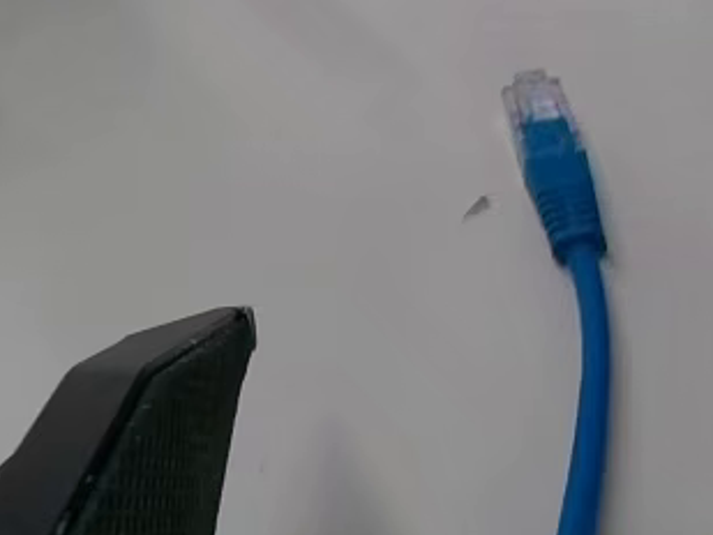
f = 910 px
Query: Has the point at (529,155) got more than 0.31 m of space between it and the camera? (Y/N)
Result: N
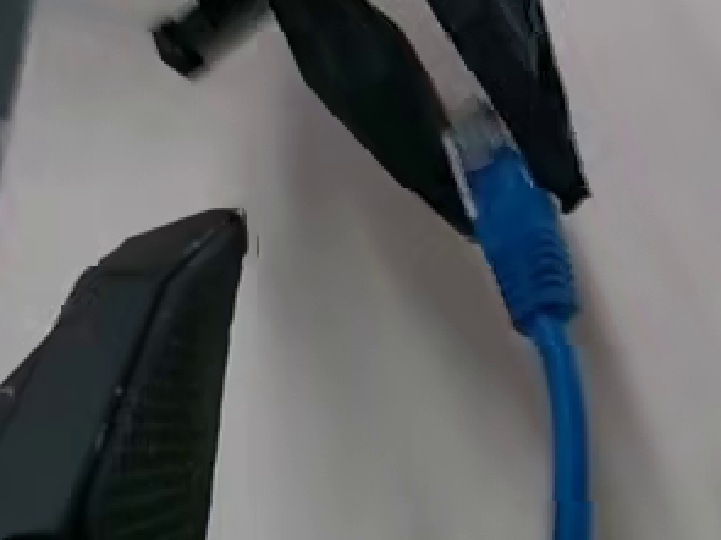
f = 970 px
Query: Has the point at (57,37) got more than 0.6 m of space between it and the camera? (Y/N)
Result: N
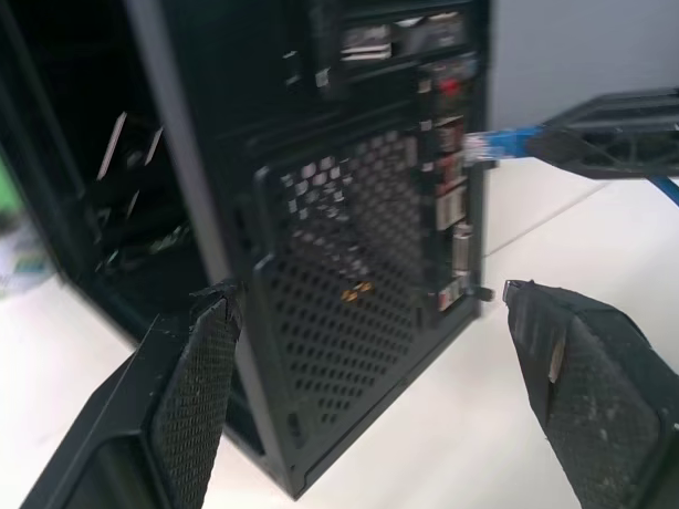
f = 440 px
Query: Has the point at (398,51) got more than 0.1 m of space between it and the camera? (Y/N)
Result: Y
